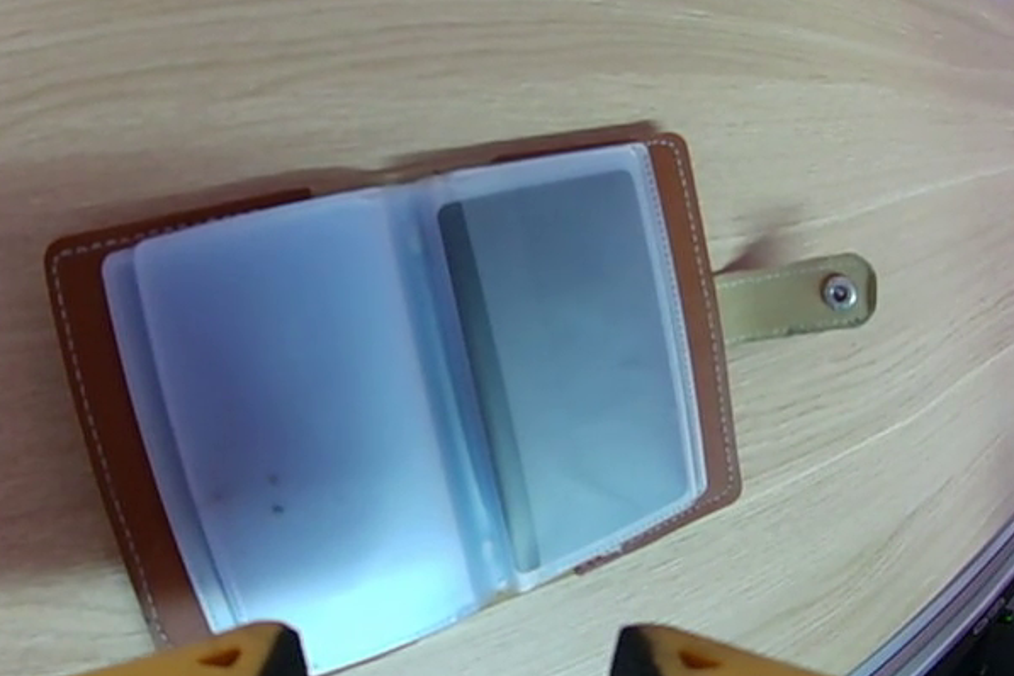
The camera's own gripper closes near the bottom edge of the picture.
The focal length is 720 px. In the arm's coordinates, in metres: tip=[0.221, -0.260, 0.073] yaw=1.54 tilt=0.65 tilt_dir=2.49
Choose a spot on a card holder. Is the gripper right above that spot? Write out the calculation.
Card holder: pixel (386, 406)
Where the gripper would land: (347, 549)
Offset right in the image: about 0.008 m
Offset up in the image: about 0.030 m
Image right, in the arm's axes = (cos(yaw), sin(yaw)) = (cos(1.54), sin(1.54)) = (0.031, 1.000)
Image up, in the arm's axes = (-sin(yaw), cos(yaw)) = (-1.000, 0.031)
Move = offset right * image right + offset up * image up = 0.008 * (0.031, 1.000) + 0.030 * (-1.000, 0.031) = (-0.030, 0.009) m
Target = tip + move = (0.221, -0.260) + (-0.030, 0.009) = (0.191, -0.251) m
Distance to move = sqrt((-0.030)^2 + 0.009^2) = 0.031 m
Lined up (within 0.02 m)? 0.031 >= 0.02, so no
